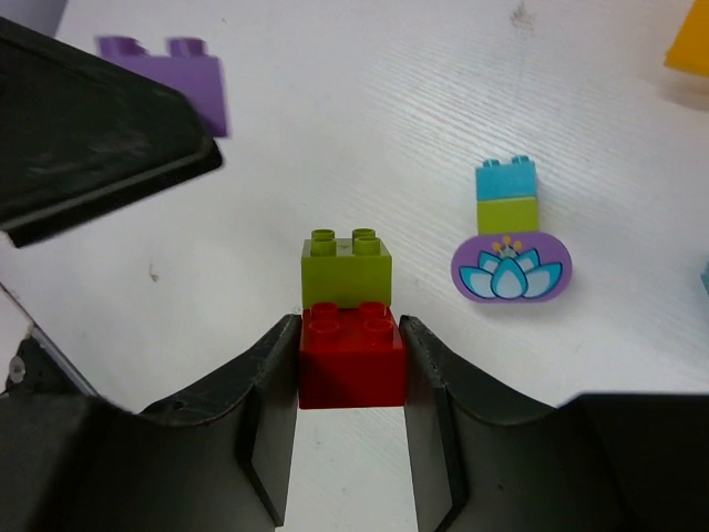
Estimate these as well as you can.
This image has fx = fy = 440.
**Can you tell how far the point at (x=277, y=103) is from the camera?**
0.347 m

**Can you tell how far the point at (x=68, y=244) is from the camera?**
0.461 m

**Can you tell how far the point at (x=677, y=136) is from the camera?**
0.231 m

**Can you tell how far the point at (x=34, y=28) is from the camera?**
0.506 m

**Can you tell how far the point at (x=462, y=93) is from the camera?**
0.283 m

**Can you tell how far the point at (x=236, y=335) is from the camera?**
0.355 m

